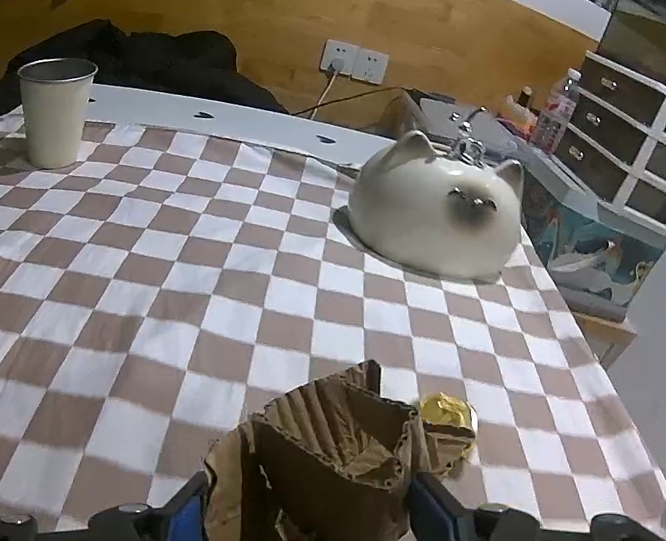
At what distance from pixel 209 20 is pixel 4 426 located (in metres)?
1.285

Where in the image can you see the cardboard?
(444,452)

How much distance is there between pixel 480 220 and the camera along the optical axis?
1.611 feet

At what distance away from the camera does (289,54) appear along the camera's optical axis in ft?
4.431

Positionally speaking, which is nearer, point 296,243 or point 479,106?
point 296,243

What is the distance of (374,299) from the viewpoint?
44.2 cm

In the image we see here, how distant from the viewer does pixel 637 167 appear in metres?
0.958

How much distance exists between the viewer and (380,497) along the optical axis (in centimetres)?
12.6

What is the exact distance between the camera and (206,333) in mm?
353

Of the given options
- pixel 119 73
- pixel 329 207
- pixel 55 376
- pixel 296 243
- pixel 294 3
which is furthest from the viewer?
pixel 294 3

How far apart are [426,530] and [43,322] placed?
0.973ft

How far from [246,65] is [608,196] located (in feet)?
3.078

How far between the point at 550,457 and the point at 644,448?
0.093m

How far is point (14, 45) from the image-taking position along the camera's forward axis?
1228 millimetres

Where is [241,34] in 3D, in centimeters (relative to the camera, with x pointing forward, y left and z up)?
(131.2, 23.0, 62.6)

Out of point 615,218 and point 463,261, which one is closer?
point 463,261

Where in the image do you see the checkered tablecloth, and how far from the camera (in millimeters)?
(27, 302), 329 millimeters

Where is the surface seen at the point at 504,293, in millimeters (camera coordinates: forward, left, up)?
(526, -172, -20)

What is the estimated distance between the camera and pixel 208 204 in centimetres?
50.3
